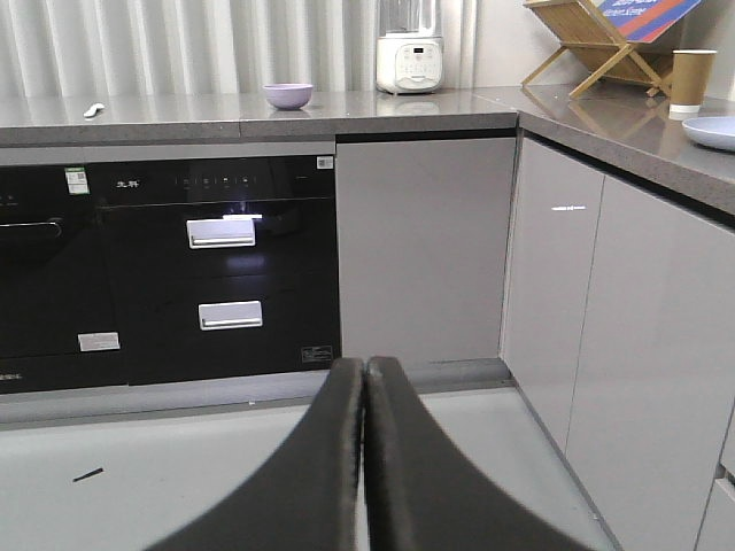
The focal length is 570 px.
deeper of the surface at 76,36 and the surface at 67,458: the surface at 76,36
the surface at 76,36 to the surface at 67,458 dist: 1.3 meters
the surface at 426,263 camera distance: 1.5 meters
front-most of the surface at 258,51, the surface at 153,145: the surface at 153,145
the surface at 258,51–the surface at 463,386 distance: 1.3 meters
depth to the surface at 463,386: 1.7 meters
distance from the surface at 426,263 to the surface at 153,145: 0.7 meters
